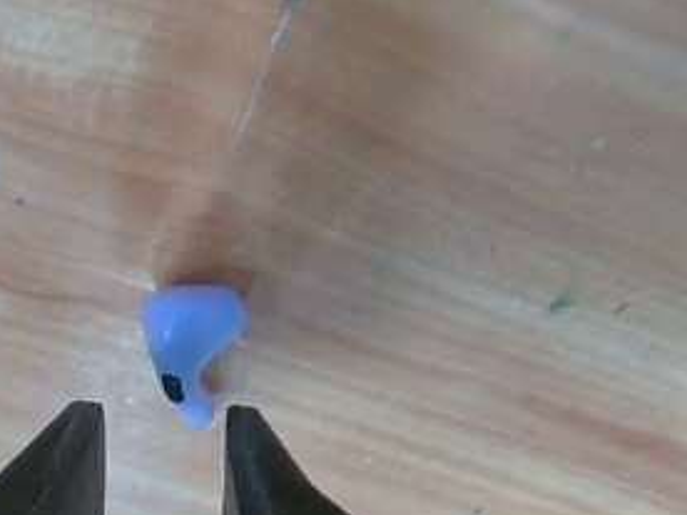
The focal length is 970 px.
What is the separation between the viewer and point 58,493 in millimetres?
102

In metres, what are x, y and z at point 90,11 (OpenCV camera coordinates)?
(-0.034, -0.033, 0.127)

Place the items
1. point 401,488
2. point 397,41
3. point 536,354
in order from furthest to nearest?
point 401,488
point 536,354
point 397,41

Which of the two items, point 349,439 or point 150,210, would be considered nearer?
point 150,210

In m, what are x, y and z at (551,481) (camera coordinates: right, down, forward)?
(0.038, 0.042, 0.188)

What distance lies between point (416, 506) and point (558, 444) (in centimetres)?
3.0

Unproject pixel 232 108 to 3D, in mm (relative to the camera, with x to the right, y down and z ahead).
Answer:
(-16, -21, 137)

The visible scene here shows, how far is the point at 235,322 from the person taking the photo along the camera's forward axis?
0.500ft

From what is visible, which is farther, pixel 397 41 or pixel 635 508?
pixel 635 508

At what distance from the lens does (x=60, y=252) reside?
0.151 m

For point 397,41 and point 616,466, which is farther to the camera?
point 616,466

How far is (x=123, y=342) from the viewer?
163mm

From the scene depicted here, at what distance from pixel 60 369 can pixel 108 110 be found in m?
0.054

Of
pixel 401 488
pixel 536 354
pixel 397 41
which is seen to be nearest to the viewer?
pixel 397 41

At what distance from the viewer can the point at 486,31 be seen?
13.1 cm

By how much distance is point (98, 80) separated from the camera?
133 mm

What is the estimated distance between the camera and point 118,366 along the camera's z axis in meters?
0.167

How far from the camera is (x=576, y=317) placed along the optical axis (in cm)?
16.2

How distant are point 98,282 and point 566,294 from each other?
0.075m

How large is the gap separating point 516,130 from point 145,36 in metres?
0.053

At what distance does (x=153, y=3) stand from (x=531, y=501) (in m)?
0.120

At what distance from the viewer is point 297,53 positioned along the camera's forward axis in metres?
0.132
